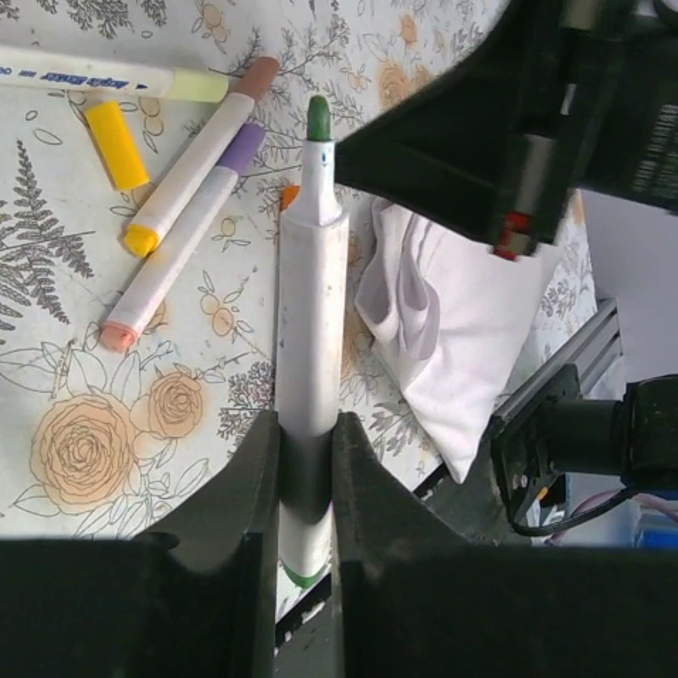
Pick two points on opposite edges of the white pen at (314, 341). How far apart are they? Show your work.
Actual size ≈ 1.2 cm
Endpoints: (276, 340), (342, 342)
Size in pixels = √((342 − 276)² + (342 − 340)²) = 66 px
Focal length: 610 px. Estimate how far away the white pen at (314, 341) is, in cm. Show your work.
Depth = focal length × actual size ÷ size in pixels = 610 × 1.2 ÷ 66 = 11.1 cm
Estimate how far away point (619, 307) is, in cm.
76.9
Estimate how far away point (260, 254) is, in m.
0.283
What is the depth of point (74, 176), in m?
0.214
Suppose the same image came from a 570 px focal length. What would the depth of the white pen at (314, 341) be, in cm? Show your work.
Depth = focal length × actual size ÷ size in pixels = 570 × 1.2 ÷ 66 = 10.4 cm
